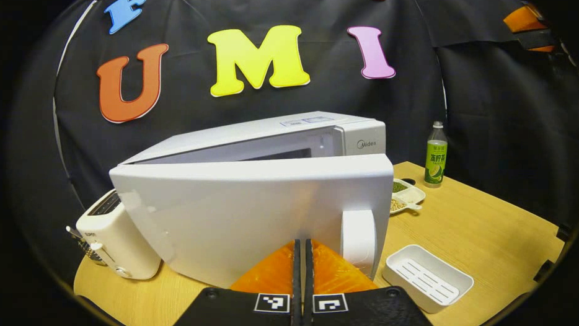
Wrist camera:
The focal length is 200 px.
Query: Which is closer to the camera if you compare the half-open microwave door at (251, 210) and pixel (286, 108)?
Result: half-open microwave door at (251, 210)
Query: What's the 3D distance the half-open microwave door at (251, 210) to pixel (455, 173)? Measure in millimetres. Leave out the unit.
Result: 1042
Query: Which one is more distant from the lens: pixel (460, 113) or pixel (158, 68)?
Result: pixel (460, 113)
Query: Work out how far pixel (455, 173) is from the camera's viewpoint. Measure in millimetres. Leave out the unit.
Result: 736
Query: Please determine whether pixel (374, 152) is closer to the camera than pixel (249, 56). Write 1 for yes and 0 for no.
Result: 1
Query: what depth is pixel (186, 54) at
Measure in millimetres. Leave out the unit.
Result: 505
